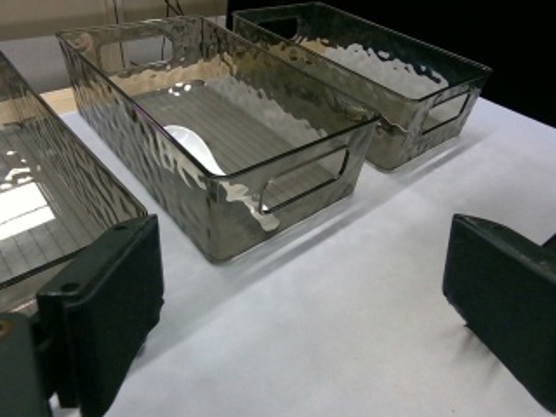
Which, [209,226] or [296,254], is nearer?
[209,226]

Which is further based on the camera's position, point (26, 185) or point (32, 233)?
point (26, 185)

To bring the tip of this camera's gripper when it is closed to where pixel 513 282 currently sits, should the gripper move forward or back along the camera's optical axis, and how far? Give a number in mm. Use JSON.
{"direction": "back", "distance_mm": 43}

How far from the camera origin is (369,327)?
236 mm

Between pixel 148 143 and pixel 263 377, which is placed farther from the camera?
pixel 148 143

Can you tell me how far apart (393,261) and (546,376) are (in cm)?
21.9

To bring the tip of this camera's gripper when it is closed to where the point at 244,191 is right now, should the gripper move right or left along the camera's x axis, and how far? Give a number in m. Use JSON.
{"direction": "left", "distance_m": 0.029}

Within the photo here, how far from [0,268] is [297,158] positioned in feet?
0.652

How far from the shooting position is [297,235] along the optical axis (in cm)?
28.8

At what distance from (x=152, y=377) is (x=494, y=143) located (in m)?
0.428

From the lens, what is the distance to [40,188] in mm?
289

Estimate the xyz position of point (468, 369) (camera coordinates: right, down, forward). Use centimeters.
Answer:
(11.2, 9.5, 22.2)

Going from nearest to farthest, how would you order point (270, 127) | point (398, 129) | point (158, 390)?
point (158, 390), point (398, 129), point (270, 127)

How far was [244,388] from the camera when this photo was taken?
19.9 centimetres

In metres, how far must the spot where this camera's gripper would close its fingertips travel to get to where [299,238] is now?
0.173

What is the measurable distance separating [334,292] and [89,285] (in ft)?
0.670

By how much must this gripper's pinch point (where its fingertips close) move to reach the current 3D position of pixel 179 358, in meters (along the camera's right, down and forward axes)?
(-0.063, 0.075, 0.093)

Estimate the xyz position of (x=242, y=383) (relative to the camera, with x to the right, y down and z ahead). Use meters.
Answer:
(-0.019, 0.093, 0.201)

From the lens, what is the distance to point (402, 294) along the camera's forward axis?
0.258m

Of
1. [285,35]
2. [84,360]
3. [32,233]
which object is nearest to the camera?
[84,360]

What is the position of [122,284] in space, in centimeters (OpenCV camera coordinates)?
(-3.1, 1.5, 7.6)

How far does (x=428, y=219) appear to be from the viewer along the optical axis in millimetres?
320

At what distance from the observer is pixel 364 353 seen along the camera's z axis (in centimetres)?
22.2

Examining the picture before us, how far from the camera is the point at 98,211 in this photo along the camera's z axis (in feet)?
0.807

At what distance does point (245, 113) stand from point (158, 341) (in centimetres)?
27.1

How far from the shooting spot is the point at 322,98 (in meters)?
0.325

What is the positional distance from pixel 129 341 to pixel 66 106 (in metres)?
0.385
